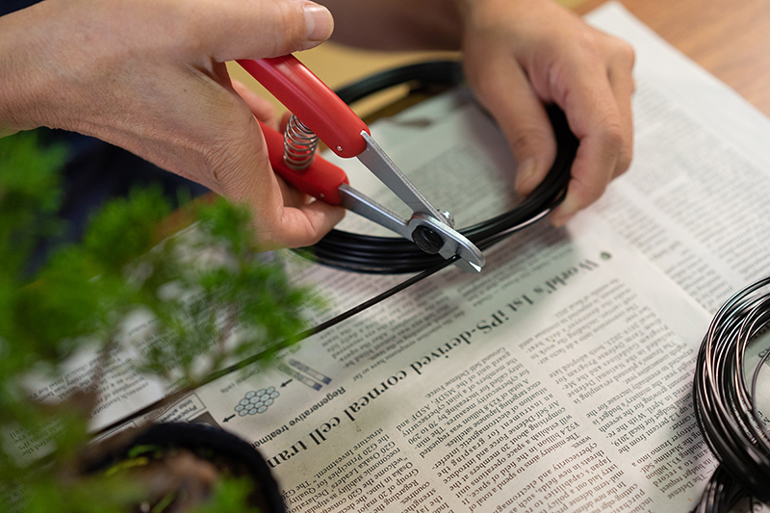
How far would I have to move to get from the red plastic handle at (311, 102) to the metal blade of cutter at (422, 210) in a straight line?
(a) 0.09 metres (b) 0.20 metres
a

Depth reading at the red plastic handle at (311, 102)?
(a) 0.54 metres (b) 0.37 metres
b

does the coiled black wire at (476, 234) sit further than 1 metre away from the lens
(a) No (b) Yes
a

How far back from the lens is the metal blade of cutter at (422, 210)?
(a) 0.11 metres (b) 0.21 metres (c) 0.05 metres (d) 0.42 metres
d

The metal spring on pliers or the point at (528, 104), which one's closer?
(a) the metal spring on pliers (b) the point at (528, 104)
a

